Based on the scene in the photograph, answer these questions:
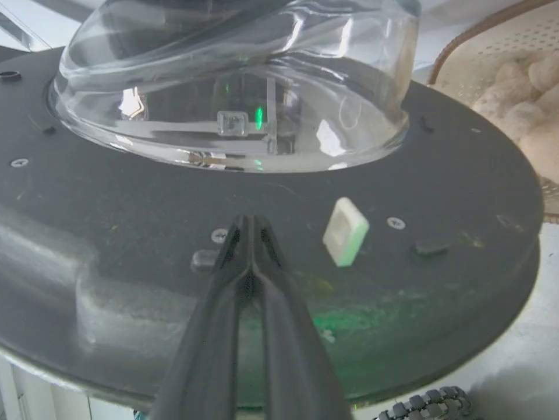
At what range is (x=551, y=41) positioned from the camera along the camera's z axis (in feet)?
1.263

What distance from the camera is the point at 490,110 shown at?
15.64 inches

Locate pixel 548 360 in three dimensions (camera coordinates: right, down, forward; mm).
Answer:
(419, 235, 475)

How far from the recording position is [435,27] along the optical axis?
41.7cm

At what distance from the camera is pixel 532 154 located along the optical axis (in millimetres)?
385

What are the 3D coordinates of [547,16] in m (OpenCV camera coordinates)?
(0.312, -0.224, 0.346)

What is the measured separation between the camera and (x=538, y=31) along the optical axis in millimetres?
375

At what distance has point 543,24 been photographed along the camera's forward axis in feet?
1.188

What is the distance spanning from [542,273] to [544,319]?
72 millimetres

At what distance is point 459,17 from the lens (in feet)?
1.252

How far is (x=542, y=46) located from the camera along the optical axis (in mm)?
396

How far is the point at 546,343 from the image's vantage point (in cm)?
47.7

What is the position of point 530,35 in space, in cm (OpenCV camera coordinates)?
(32.1, -22.3, 38.4)
